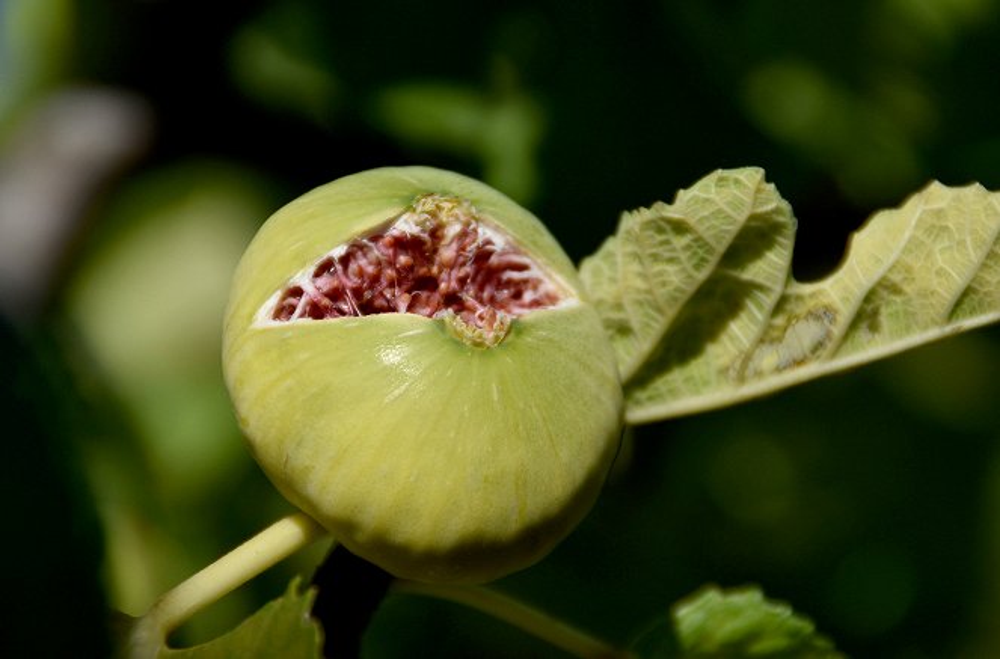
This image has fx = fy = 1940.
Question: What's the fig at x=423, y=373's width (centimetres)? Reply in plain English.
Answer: Measured across, the fig at x=423, y=373 comes to 4.5 cm.

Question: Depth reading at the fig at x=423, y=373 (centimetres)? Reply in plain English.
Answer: The distance from the camera to the fig at x=423, y=373 is 20.0 cm.

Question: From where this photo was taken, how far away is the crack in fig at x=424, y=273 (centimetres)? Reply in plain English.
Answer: Looking through the camera, the crack in fig at x=424, y=273 is about 21.8 cm away.

